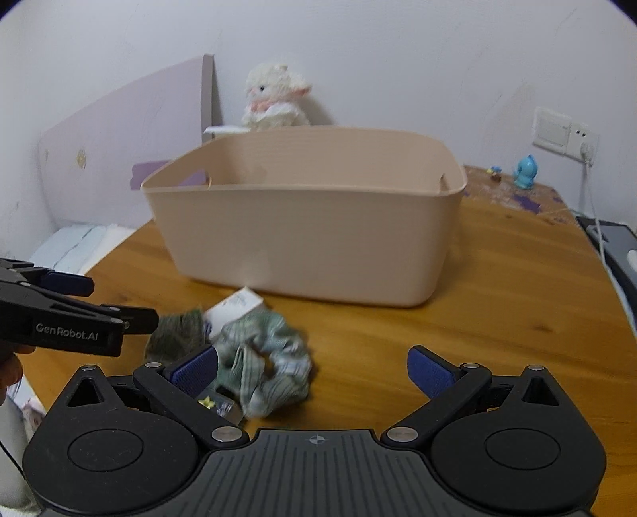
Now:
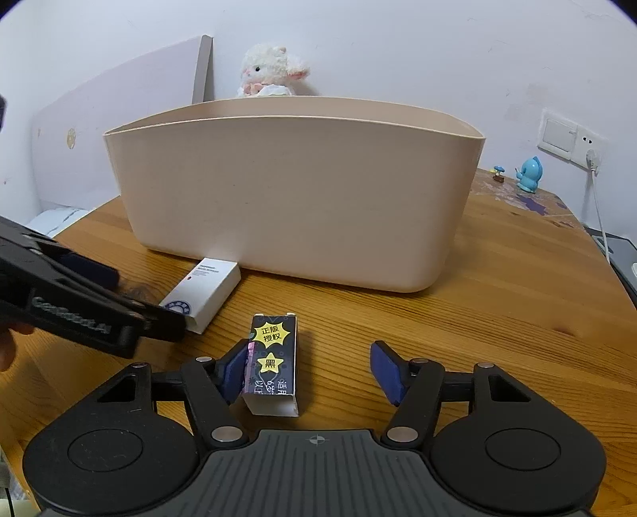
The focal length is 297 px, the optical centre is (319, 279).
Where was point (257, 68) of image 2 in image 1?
[261, 88]
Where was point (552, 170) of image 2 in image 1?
[547, 164]
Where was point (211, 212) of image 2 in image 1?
[247, 254]
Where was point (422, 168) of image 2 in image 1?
[410, 219]
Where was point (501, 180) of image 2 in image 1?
[498, 179]
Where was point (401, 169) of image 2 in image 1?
[394, 221]
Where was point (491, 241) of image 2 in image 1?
[483, 248]
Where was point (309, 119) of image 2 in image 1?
[321, 189]
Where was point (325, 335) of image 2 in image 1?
[344, 344]
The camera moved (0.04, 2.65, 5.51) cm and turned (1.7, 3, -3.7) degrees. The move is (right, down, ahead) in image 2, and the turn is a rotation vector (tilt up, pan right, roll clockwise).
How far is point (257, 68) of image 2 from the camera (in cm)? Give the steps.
Same point in image 1: (261, 88)
Lens distortion: too large to triangulate
Depth ≈ 47.9 cm
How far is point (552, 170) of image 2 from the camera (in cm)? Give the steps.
Same point in image 1: (547, 164)
Lens distortion: too large to triangulate
Depth ≈ 46.5 cm
